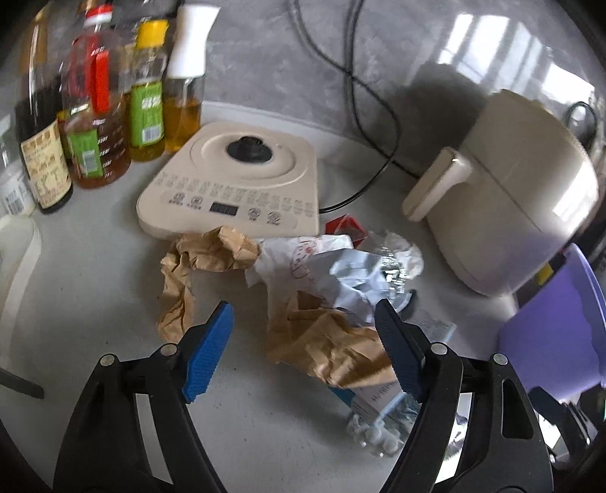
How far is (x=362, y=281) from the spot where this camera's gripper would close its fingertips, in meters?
0.037

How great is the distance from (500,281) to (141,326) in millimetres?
396

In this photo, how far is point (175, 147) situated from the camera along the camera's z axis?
0.270 meters

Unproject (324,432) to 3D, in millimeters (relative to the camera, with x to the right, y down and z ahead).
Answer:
(15, 131, 122)

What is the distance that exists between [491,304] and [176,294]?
1.300 feet

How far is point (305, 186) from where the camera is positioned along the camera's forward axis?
24.6 cm

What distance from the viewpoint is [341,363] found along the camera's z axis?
0.108 metres

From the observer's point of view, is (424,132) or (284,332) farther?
(424,132)

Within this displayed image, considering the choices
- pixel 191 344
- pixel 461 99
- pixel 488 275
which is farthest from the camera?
pixel 461 99

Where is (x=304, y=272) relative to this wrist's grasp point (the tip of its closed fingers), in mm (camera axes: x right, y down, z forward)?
(2, -15, 31)

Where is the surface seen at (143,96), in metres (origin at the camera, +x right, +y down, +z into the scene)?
(-0.182, -0.168, 0.180)

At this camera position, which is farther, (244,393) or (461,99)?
(461,99)

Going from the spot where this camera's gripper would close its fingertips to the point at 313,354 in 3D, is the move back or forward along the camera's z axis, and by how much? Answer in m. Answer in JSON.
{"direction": "back", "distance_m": 0.021}

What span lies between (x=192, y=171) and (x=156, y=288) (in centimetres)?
12.4

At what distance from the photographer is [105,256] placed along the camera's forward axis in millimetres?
152

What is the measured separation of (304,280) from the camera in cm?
15.8

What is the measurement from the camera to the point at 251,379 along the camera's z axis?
0.136 meters

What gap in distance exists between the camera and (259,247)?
15.9 centimetres

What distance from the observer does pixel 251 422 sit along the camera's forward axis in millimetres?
116

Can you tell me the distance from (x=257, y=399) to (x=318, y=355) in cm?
6.3

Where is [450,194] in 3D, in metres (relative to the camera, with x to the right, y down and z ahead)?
(0.204, -0.067, 0.271)

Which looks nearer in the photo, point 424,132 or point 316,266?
point 316,266

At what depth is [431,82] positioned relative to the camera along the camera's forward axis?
0.824 feet

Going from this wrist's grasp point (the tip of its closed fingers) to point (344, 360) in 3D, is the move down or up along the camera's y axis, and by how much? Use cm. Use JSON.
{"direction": "down", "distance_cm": 2.6}

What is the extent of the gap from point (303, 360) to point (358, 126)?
1.075ft

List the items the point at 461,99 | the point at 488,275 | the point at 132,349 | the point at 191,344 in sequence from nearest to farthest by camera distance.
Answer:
the point at 191,344 < the point at 132,349 < the point at 488,275 < the point at 461,99

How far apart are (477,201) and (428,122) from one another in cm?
16.9
